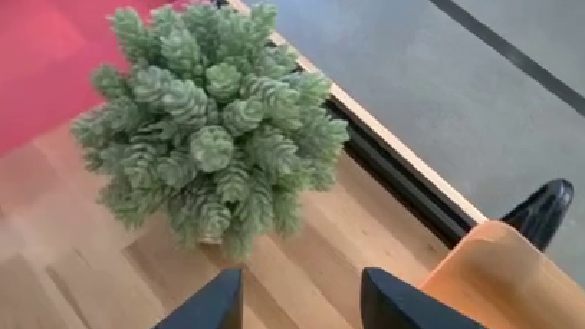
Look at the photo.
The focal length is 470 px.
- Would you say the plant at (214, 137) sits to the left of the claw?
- Yes
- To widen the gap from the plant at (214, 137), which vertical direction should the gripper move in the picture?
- Down
